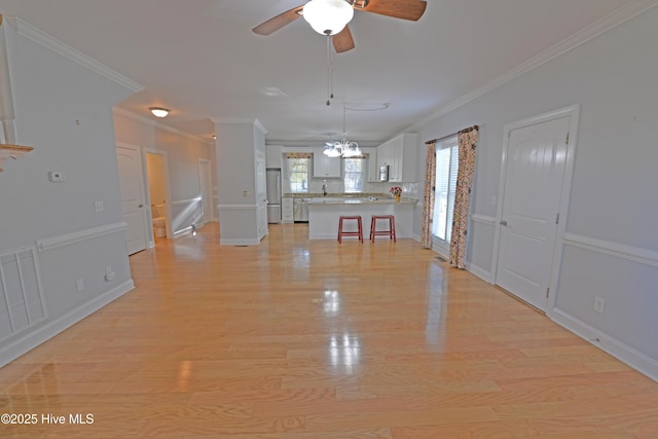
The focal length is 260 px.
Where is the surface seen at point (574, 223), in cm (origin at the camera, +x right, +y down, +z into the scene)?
(229, 4, 248)

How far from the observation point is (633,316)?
201cm

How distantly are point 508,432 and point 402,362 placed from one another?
0.71 meters

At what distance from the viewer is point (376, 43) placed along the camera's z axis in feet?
8.19

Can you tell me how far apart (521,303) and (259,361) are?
9.53 ft

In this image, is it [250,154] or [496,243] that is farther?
[250,154]

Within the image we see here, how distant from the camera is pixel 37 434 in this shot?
57.4 inches

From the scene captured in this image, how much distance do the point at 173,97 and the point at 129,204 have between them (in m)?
2.28

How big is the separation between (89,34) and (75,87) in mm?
671

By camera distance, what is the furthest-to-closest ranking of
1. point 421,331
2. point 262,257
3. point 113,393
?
point 262,257 > point 421,331 > point 113,393

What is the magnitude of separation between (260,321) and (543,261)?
3032mm

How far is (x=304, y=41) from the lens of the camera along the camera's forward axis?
2.47 metres

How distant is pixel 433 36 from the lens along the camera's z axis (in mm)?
2375

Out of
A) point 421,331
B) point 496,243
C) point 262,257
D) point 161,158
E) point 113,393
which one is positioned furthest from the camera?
point 161,158

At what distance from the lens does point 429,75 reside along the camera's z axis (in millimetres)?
3262

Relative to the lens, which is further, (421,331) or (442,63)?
(442,63)

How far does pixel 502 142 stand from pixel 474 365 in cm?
276

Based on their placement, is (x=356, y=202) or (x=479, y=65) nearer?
(x=479, y=65)

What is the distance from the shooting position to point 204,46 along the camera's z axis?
2.55m

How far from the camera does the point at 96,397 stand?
171 cm

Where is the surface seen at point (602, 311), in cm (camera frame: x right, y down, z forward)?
(231, 77, 223)

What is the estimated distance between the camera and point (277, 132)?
7098mm

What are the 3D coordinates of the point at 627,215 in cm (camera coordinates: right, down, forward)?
(230, -3, 204)
